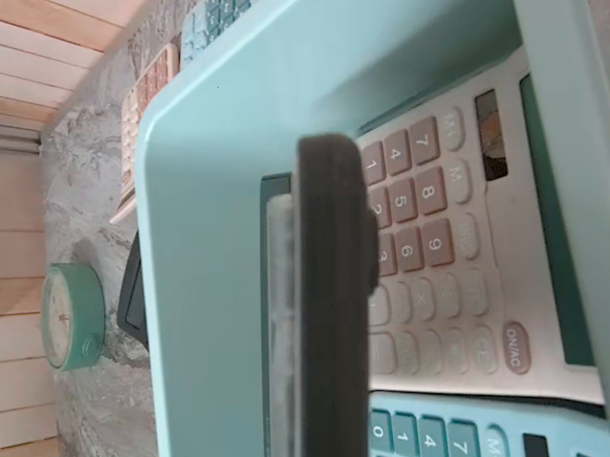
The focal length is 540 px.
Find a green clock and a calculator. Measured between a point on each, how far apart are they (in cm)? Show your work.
Green clock: pixel (74, 292), depth ≈ 65.9 cm
Calculator: pixel (478, 326), depth ≈ 21.8 cm
Gap in the image plane ≈ 37.2 cm
Depth gap = 65.9 - 21.8 = 44.1 cm
Distance = √(gap in the image plane² + depth gap²) = √(37.2² + 44.1²) = 57.7 cm
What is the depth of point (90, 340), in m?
0.653
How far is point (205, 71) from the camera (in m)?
0.230
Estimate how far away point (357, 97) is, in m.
0.254
